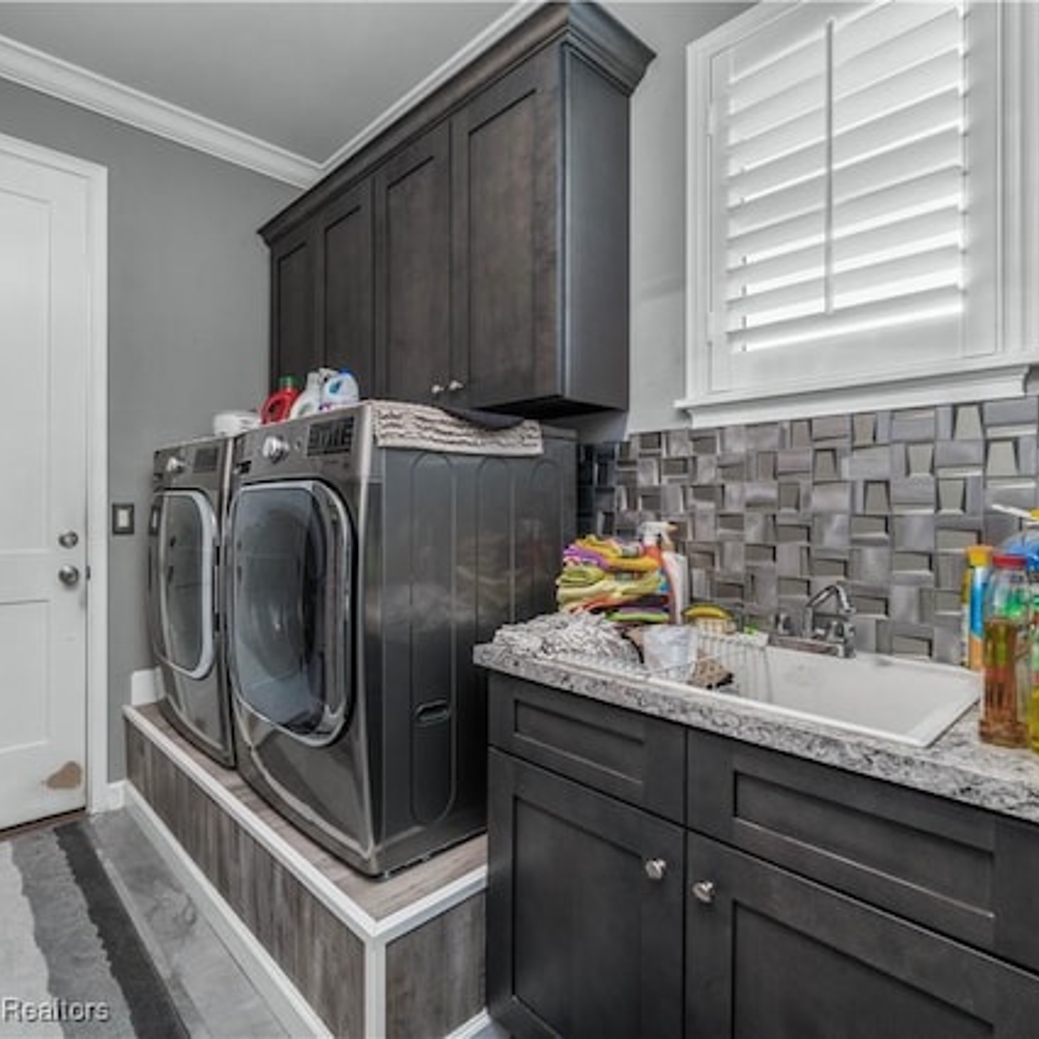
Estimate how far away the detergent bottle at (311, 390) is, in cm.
186.9
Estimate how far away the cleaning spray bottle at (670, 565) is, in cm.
159.9
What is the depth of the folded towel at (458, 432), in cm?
143.5
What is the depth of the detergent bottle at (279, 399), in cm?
207.4
